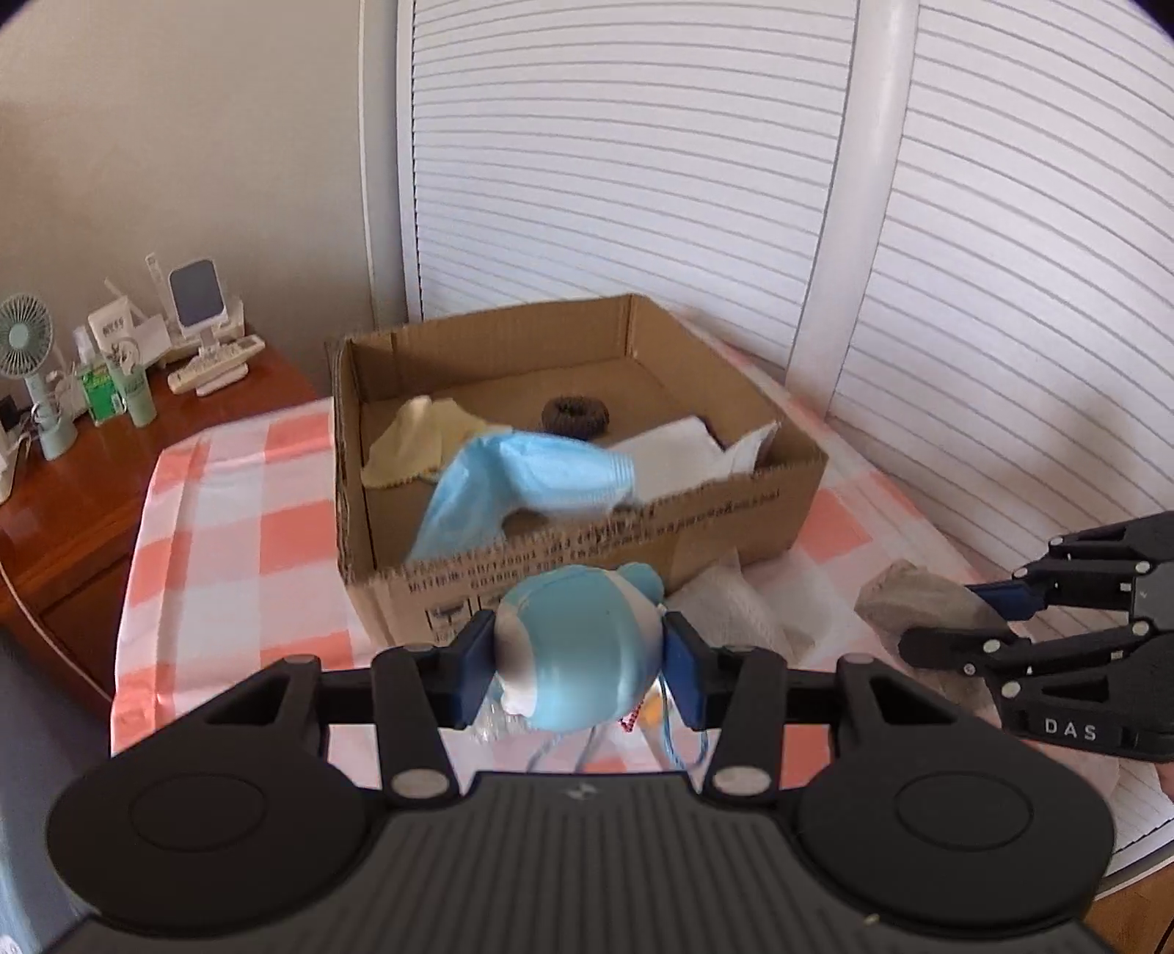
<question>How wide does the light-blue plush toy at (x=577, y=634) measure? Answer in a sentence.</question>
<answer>I'd say 40 mm.</answer>
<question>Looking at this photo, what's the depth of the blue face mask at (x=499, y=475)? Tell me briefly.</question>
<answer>Estimated at 298 mm.</answer>
